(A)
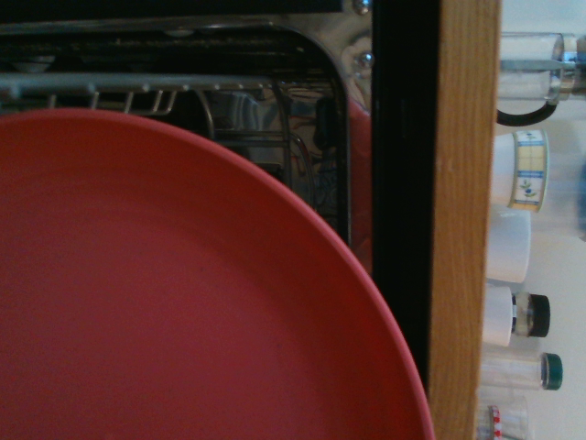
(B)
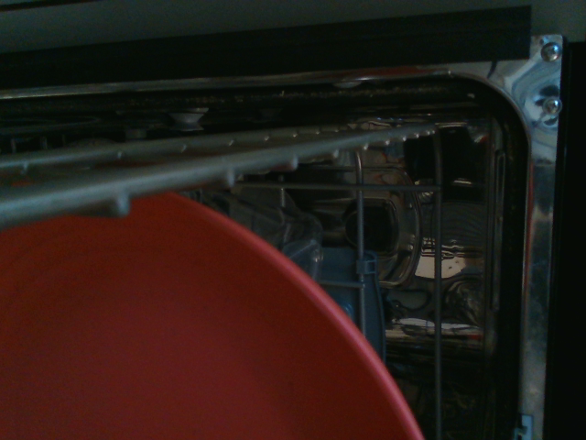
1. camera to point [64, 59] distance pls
The z-distance from the camera to point [64, 59] is 401 millimeters.
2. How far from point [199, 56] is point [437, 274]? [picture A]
The straight-line distance between point [437, 274] and point [199, 56] is 201 millimeters.
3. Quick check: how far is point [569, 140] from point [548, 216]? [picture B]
The actual distance between point [569, 140] and point [548, 216] is close to 42 millimeters.
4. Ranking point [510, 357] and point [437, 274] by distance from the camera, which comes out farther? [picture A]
Looking at point [510, 357] and point [437, 274], the one further back is point [510, 357].
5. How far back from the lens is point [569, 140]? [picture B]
In camera coordinates, point [569, 140] has a depth of 299 millimeters.
